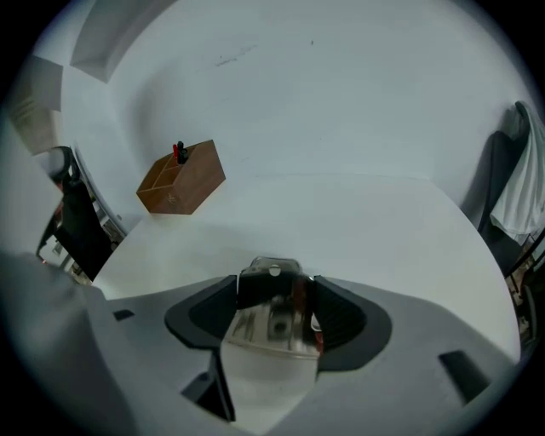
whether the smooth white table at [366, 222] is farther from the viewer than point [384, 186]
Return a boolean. False
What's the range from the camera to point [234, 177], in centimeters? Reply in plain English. The z-distance from the camera to point [234, 177] is 35.5 centimeters.
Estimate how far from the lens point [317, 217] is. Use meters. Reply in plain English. Point [317, 217] is at a depth of 0.218 meters.
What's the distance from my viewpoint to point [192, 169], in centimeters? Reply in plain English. Point [192, 169] sits 24.2 centimeters from the camera.
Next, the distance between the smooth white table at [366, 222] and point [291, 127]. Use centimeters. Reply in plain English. The 3D distance between the smooth white table at [366, 222] and point [291, 127] comes to 24.6 centimeters.
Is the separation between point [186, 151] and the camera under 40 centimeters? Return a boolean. True
